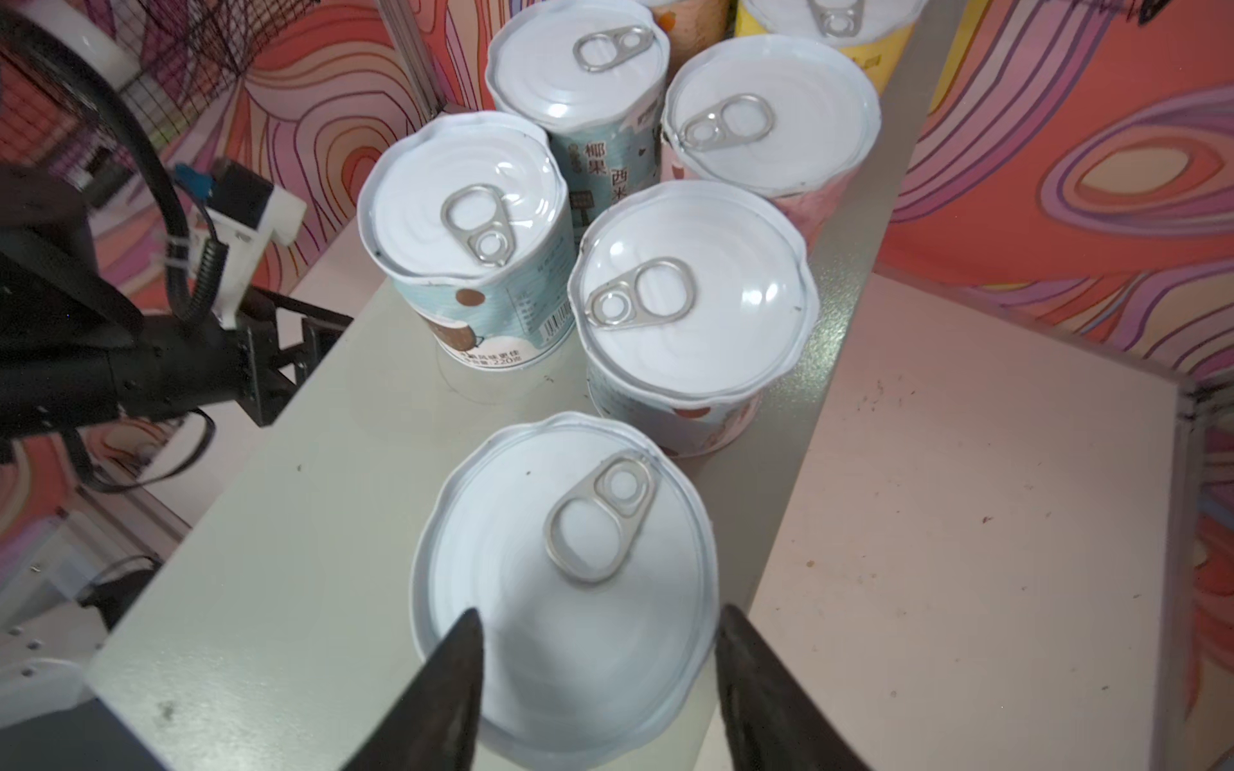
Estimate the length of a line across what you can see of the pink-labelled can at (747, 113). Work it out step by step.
Real size ≈ 7.5 cm
Edge pixels: (673, 78), (858, 166)
Apparent size = sqrt((858 - 673)^2 + (166 - 78)^2) = 205 px
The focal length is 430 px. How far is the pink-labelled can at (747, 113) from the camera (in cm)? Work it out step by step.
Distance = focal length * real size / apparent size = 430 * 7.5 / 205 = 15.7 cm
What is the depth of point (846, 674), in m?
0.44
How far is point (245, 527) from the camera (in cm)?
17.9
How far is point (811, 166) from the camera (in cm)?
14.7
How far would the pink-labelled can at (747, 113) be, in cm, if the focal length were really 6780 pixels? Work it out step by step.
Distance = focal length * real size / apparent size = 6780 * 7.5 / 205 = 248.0 cm
